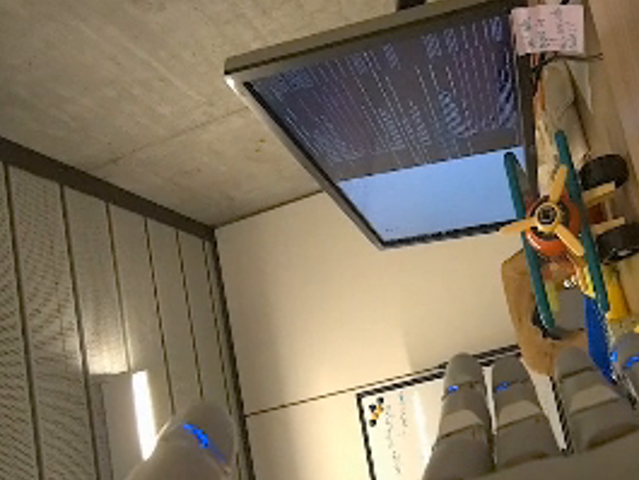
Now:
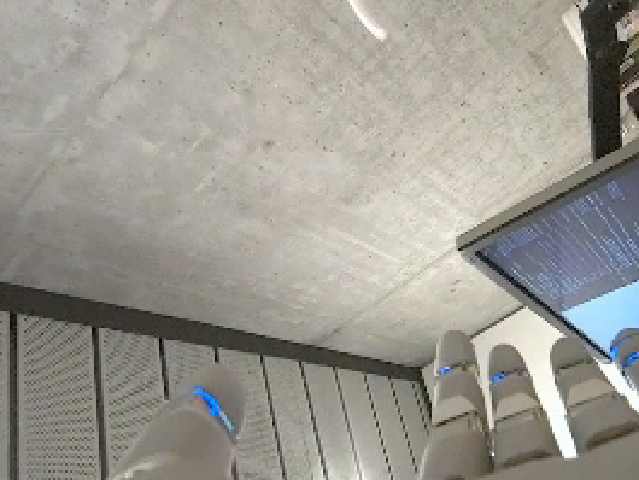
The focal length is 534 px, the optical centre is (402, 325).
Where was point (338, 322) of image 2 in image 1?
[116, 150]
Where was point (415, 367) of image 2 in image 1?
[210, 226]
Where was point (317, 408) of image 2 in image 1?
[77, 243]
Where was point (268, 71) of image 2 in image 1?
out of view
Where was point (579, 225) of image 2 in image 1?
[356, 85]
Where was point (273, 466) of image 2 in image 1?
[8, 297]
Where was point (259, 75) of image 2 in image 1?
out of view
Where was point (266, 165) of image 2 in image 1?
out of view
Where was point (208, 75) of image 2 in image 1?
out of view
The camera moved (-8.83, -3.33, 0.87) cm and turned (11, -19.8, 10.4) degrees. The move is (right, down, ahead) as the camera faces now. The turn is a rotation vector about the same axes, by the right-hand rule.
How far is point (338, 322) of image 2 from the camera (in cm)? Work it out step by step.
Same point in image 1: (116, 150)
Lens distortion: small, but non-square pixels can throw off triangulation
Depth ≈ 211.6 cm
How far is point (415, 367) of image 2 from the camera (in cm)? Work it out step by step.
Same point in image 1: (210, 226)
Lens distortion: small, but non-square pixels can throw off triangulation
Depth ≈ 277.0 cm
